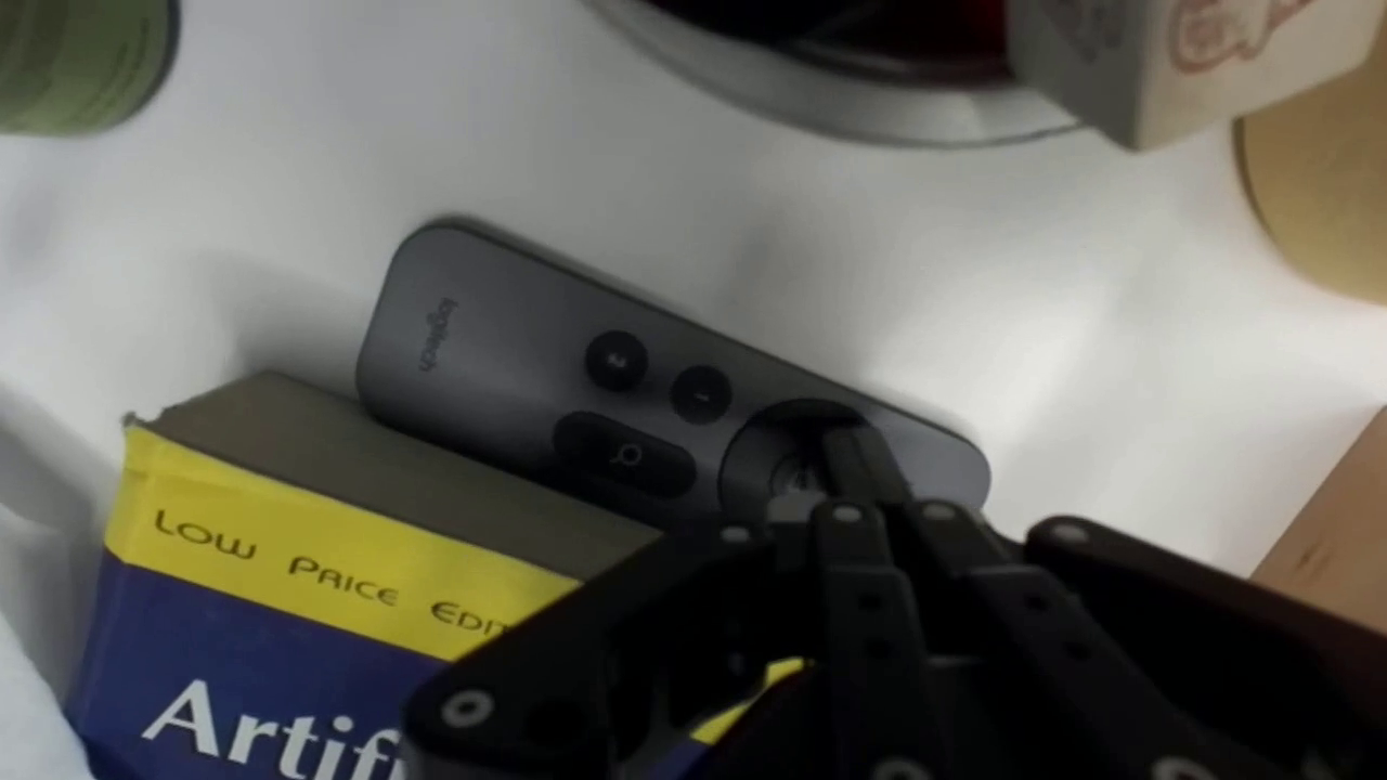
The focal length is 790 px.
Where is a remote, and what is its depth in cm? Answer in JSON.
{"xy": [498, 336], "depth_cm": 16.7}
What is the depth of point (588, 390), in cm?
17.1
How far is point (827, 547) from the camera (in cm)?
11.6
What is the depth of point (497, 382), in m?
0.169
